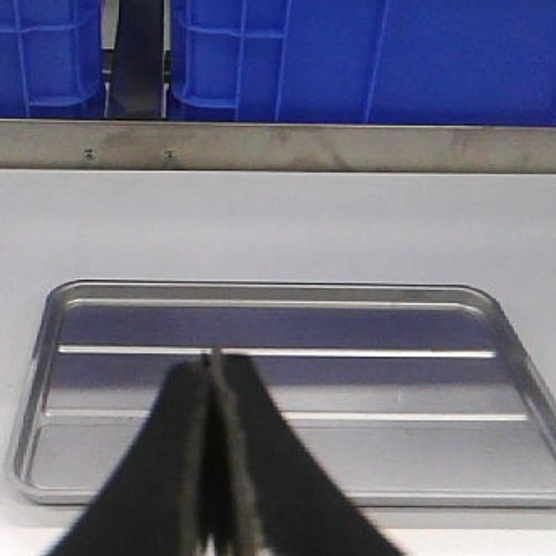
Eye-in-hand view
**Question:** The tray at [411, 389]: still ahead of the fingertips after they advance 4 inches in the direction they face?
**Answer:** Yes.

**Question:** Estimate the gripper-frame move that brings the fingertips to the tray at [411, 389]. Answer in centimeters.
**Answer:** Right by 10 centimeters; down by 15 centimeters; forward by 23 centimeters.

